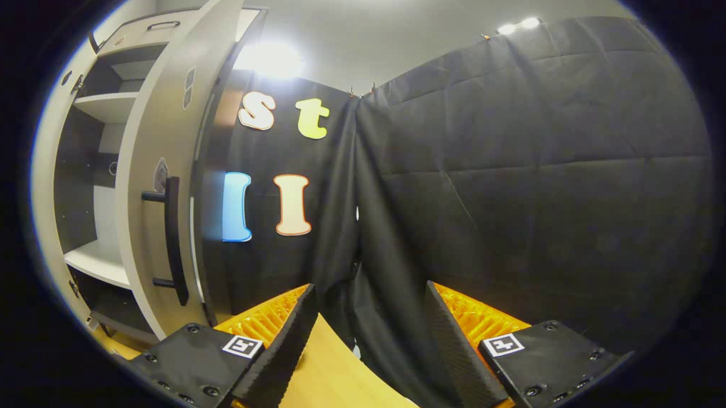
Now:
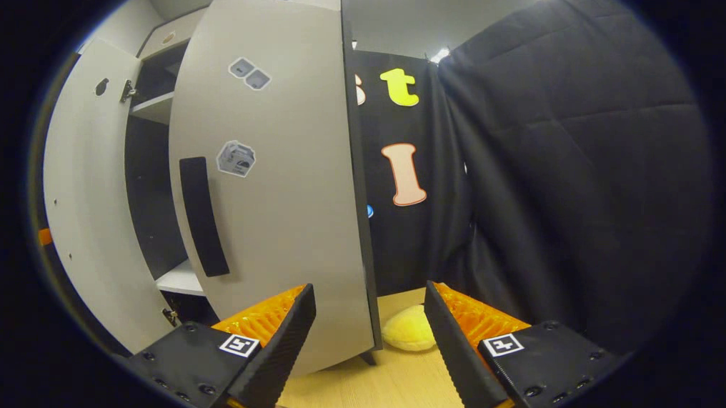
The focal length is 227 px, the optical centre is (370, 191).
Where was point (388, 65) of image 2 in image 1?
[309, 94]
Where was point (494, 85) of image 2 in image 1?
[398, 129]
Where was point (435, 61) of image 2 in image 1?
[359, 96]
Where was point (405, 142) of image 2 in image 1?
[299, 174]
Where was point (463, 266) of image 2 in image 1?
[345, 300]
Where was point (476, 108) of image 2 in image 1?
[377, 149]
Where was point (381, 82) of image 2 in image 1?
[294, 110]
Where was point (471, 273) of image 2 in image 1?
[352, 308]
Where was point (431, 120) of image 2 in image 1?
[334, 155]
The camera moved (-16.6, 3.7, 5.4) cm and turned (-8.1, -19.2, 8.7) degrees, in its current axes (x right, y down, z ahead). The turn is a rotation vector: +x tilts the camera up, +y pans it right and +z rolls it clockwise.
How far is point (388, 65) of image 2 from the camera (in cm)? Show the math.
In image 1: (309, 94)
Lens distortion: too large to triangulate
Depth ≈ 105.6 cm
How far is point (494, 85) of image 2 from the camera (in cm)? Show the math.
In image 1: (398, 129)
Lens distortion: too large to triangulate
Depth ≈ 78.2 cm
